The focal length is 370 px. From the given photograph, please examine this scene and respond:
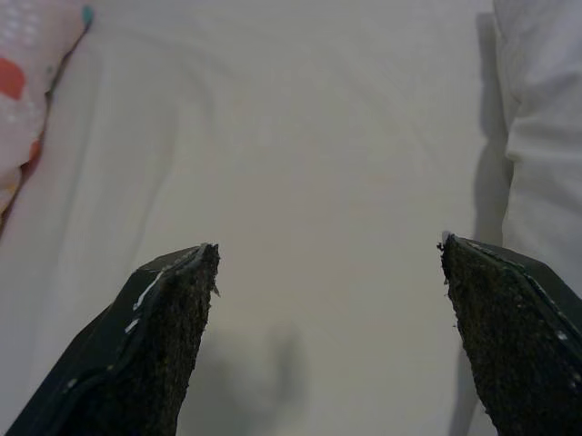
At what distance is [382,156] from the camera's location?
1.401 feet

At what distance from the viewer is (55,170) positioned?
46.3 centimetres

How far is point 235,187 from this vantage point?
0.419 m

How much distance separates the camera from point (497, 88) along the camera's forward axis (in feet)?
1.535

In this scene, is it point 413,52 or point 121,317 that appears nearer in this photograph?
point 121,317

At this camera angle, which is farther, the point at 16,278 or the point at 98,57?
the point at 98,57

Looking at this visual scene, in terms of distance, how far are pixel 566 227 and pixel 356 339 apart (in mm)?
182

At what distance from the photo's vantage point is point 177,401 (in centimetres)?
8.3

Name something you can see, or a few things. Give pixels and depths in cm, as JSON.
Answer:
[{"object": "spotted cushion", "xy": [32, 82], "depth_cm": 47.8}]

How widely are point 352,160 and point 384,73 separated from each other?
0.533ft

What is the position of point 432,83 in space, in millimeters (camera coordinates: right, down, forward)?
(181, -177, 485)

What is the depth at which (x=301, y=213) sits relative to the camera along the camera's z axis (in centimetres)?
39.4

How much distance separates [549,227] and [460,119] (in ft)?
0.668

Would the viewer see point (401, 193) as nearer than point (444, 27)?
Yes

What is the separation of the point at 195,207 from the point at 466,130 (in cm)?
32.7

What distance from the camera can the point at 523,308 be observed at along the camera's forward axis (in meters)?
0.069

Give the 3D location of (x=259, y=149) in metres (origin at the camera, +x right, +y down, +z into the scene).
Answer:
(-0.042, -0.082, 0.447)

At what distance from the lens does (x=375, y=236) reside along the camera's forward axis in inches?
14.65
